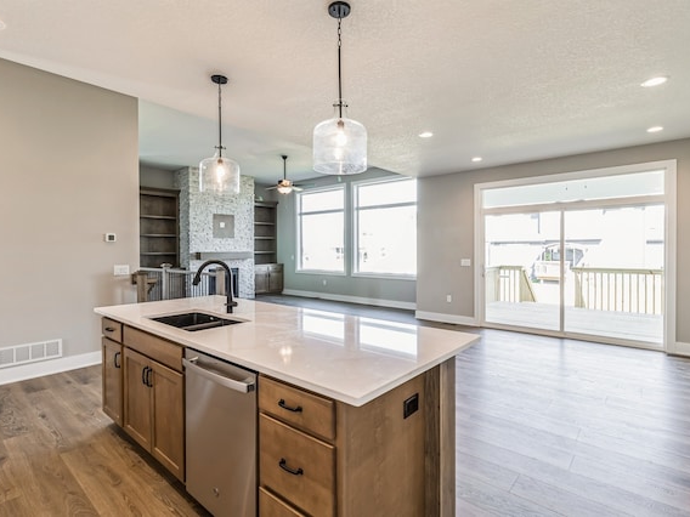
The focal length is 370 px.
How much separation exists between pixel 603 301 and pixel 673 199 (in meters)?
1.64

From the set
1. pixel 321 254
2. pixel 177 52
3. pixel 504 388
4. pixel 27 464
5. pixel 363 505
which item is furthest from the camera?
pixel 321 254

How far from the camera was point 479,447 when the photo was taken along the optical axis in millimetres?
2502

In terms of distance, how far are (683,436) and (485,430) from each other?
134 centimetres

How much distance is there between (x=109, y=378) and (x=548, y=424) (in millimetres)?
3237

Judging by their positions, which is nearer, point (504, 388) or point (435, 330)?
point (435, 330)

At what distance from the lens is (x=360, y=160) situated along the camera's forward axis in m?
2.36

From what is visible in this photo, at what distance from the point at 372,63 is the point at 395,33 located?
15.4 inches

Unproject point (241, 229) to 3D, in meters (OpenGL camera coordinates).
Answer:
(-2.64, 0.72, -9.20)

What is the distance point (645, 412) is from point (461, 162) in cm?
388

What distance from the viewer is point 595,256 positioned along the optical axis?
17.6 feet

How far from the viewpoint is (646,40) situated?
2.41 metres

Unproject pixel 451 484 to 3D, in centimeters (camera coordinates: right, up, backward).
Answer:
(48, -103, -169)

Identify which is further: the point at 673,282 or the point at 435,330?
the point at 673,282

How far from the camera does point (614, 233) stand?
5156 millimetres

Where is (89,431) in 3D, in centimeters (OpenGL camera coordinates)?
(-183, -124, -257)

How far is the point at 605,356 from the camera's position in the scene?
4.55 meters

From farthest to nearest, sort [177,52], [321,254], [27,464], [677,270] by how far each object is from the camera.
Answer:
[321,254] > [677,270] > [177,52] > [27,464]

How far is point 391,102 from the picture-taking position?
134 inches

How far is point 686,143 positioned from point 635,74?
2553 millimetres

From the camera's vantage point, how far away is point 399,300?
800cm

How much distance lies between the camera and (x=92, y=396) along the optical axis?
3169 millimetres

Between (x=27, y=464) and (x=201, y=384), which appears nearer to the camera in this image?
(x=201, y=384)
